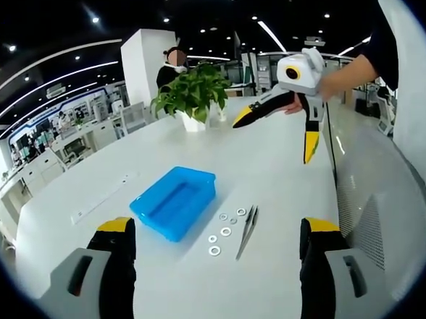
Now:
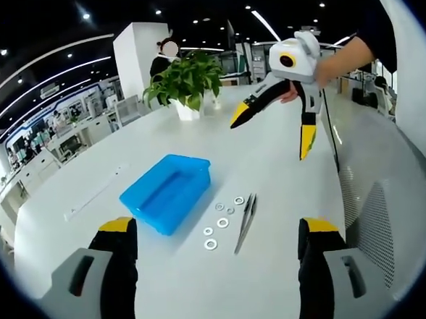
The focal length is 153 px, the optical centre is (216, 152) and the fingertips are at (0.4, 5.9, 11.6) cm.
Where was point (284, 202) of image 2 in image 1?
[283, 214]
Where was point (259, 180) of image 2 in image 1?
[260, 192]
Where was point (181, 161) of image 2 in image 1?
[188, 174]
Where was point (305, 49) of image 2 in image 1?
[310, 64]
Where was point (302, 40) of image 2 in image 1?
[307, 55]
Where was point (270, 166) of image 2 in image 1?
[272, 179]
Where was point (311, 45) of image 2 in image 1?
[315, 60]
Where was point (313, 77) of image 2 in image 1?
[316, 89]
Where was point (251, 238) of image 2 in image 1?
[252, 246]
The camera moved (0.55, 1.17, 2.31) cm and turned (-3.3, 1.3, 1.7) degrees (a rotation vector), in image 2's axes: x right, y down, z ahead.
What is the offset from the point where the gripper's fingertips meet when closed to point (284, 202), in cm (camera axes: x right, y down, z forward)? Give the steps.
Same point in image 1: (283, 214)
Lens distortion: too large to triangulate
Estimated depth ≈ 24.3 cm
Right of the camera ≈ 12.1 cm
Down from the camera ≈ 9.1 cm
From the fingertips = (right, down, depth) − fingertips = (12.1, 9.1, 24.3) − (0.4, 5.9, 11.6) = (11.7, 3.2, 12.7) cm
Would closing now pinch that exact spot? no
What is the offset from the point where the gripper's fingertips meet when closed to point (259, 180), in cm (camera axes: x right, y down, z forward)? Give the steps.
Same point in image 1: (260, 192)
Lens distortion: small
Without the rotation = (260, 192) rotated by (3.3, -1.3, -1.7) degrees = (257, 181)
Parallax in x = 257 − 259 = -2 px, too small to triangulate
Estimated depth ≈ 30.7 cm
Right of the camera ≈ 9.0 cm
Down from the camera ≈ 5.9 cm
From the fingertips = (right, down, depth) − fingertips = (9.0, 5.9, 30.7) − (0.4, 5.9, 11.6) = (8.6, 0.0, 19.1) cm
Would closing now pinch that exact spot? no
